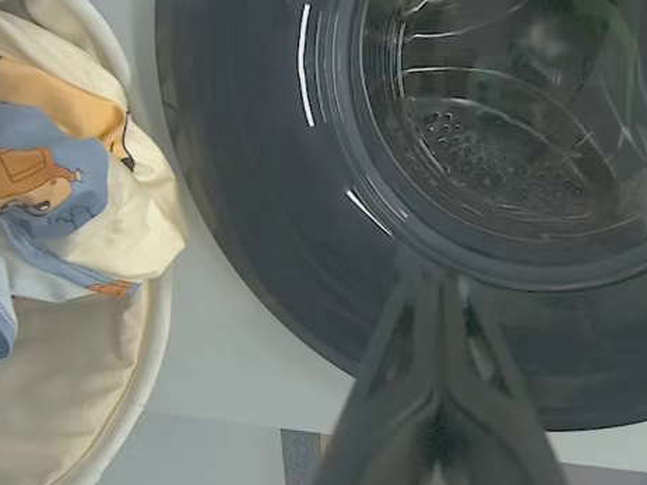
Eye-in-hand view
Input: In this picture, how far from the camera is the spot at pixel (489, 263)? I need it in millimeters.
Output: 469 mm
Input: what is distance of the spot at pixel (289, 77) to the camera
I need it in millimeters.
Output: 461 mm
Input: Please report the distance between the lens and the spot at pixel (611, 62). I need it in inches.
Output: 17.0 in
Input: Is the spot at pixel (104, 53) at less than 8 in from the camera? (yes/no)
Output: no
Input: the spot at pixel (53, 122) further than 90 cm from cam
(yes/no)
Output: no
